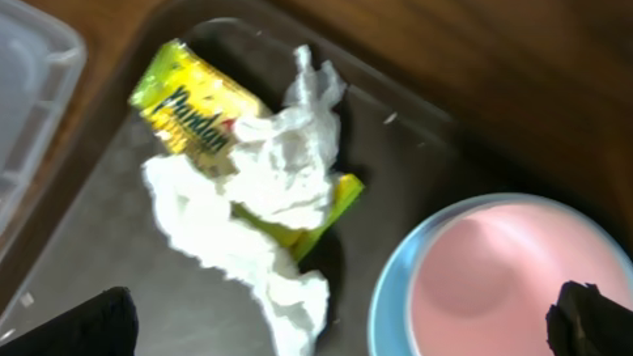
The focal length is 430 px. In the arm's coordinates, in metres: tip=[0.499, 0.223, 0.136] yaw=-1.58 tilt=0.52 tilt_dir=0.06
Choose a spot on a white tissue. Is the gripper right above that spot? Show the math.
White tissue: pixel (230, 248)
Spot straight below the gripper: (347, 252)
Error right in the picture: about -0.057 m
Error up in the picture: about 0.004 m
Picture right, in the arm's axes = (cos(yaw), sin(yaw)) = (cos(-1.58), sin(-1.58)) = (-0.009, -1.000)
Picture up, in the arm's axes = (-sin(yaw), cos(yaw)) = (1.000, -0.009)
Move = error right * picture right + error up * picture up = -0.057 * (-0.009, -1.000) + 0.004 * (1.000, -0.009) = (0.005, 0.057) m
New position = tip + move = (0.499, 0.223) + (0.005, 0.057) = (0.504, 0.280) m
Length of the move = sqrt(0.005^2 + 0.057^2) = 0.057 m
Lined up (within 0.02 m)? 0.057 >= 0.02, so no
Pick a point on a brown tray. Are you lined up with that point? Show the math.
Brown tray: pixel (88, 246)
Spot straight below the gripper: (347, 252)
Error right in the picture: about -0.148 m
Error up in the picture: about 0.001 m
Picture right, in the arm's axes = (cos(yaw), sin(yaw)) = (cos(-1.58), sin(-1.58)) = (-0.009, -1.000)
Picture up, in the arm's axes = (-sin(yaw), cos(yaw)) = (1.000, -0.009)
Move = error right * picture right + error up * picture up = -0.148 * (-0.009, -1.000) + 0.001 * (1.000, -0.009) = (0.002, 0.148) m
New position = tip + move = (0.499, 0.223) + (0.002, 0.148) = (0.501, 0.371) m
Length of the move = sqrt(0.002^2 + 0.148^2) = 0.148 m
Lined up (within 0.02 m)? 0.148 >= 0.02, so no
